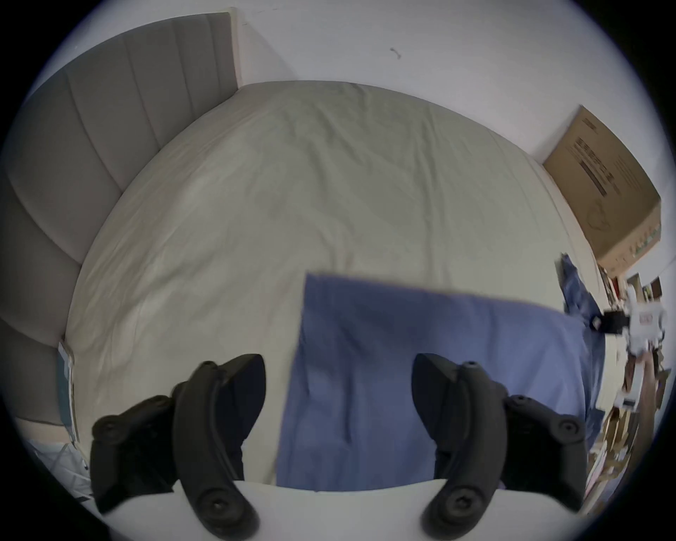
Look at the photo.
### I'd like the distance from the camera to pixel <236, 293>. (Unit: mm)
167 millimeters

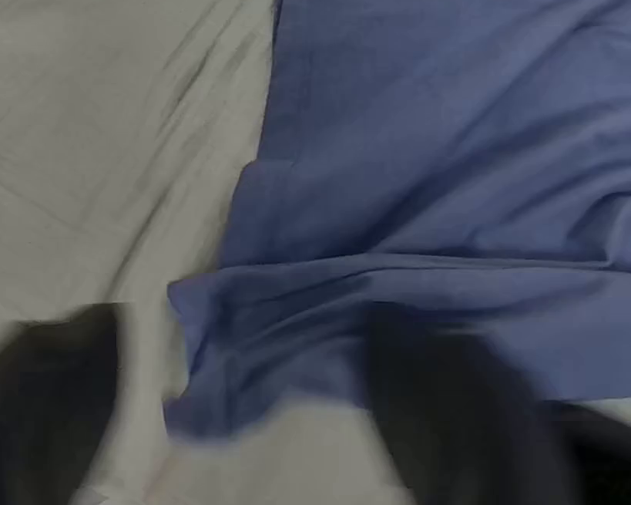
### I'd like the distance from the camera to pixel <159, 122>. (Unit: mm)
179 millimeters

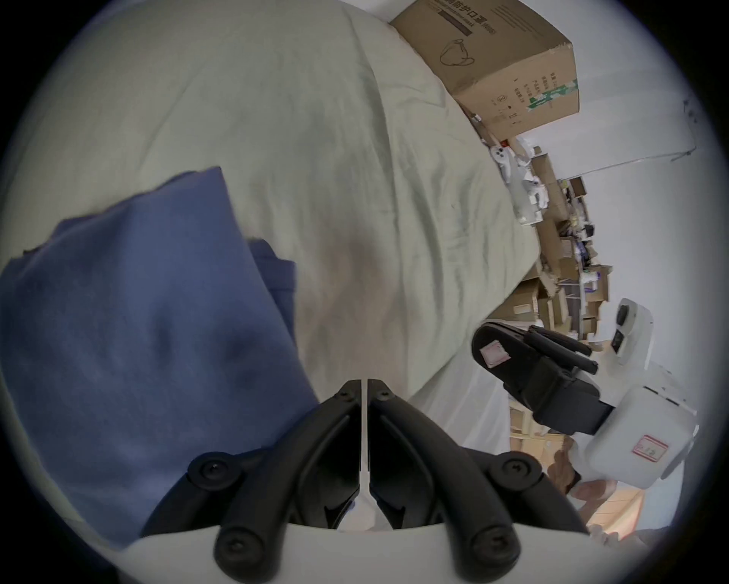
### I'd like the distance from the camera to pixel <271, 155>. (Unit: mm)
133 millimeters

